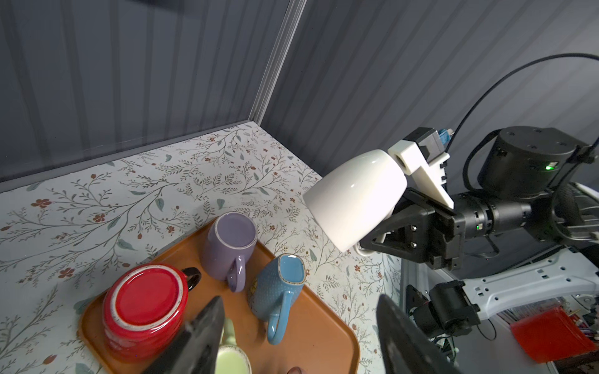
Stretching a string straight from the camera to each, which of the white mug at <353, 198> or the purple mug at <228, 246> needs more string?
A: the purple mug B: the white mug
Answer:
A
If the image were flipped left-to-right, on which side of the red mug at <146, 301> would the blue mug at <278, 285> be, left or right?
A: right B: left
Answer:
B
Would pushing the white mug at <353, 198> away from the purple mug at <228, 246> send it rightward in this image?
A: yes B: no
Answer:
A
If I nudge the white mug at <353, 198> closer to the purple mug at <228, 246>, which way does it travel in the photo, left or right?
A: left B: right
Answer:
A
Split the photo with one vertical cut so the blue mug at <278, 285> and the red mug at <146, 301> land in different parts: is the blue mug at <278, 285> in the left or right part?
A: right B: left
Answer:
A
